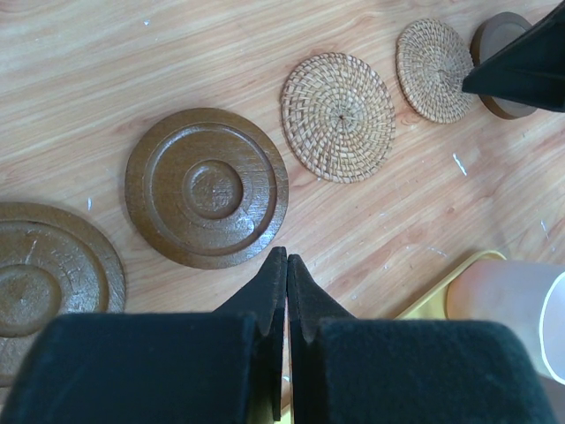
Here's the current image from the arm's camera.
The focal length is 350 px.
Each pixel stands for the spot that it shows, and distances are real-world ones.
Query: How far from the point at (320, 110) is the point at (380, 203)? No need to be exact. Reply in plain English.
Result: The real-world distance between the point at (380, 203) and the point at (320, 110) is approximately 9 cm.
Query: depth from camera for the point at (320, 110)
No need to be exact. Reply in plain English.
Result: Relative to the camera, the point at (320, 110) sits at a depth of 27 cm.
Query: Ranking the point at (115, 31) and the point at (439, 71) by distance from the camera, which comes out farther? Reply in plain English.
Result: Of the point at (115, 31) and the point at (439, 71), the camera is farther from the point at (439, 71).
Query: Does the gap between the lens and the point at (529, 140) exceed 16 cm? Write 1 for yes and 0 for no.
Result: 1
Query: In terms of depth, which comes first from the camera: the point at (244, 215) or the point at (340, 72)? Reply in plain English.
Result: For the point at (244, 215) versus the point at (340, 72), closer to the camera is the point at (244, 215).
